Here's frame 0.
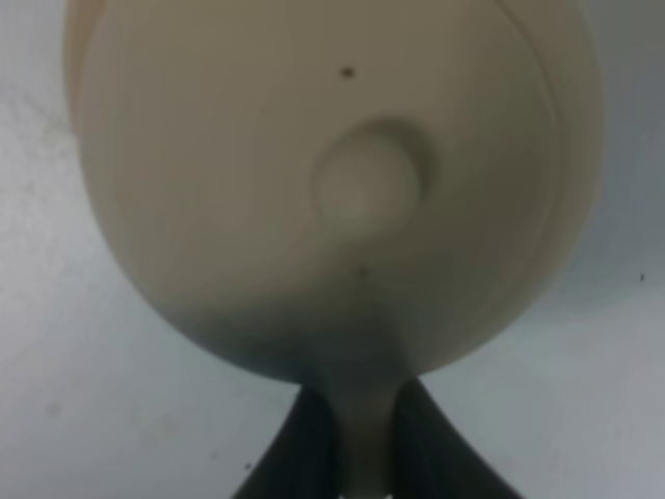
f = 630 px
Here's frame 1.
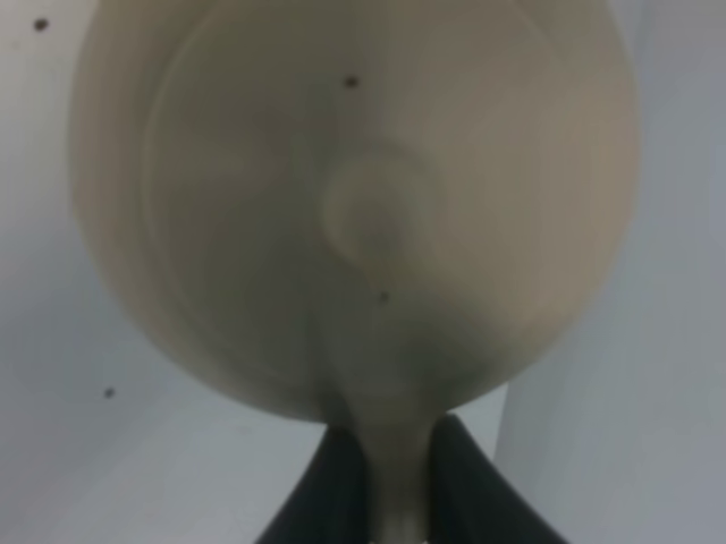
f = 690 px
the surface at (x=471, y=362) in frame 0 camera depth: 178 millimetres
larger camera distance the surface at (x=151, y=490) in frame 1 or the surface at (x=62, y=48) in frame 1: the surface at (x=151, y=490) in frame 1
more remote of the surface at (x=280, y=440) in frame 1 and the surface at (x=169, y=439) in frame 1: the surface at (x=280, y=440) in frame 1
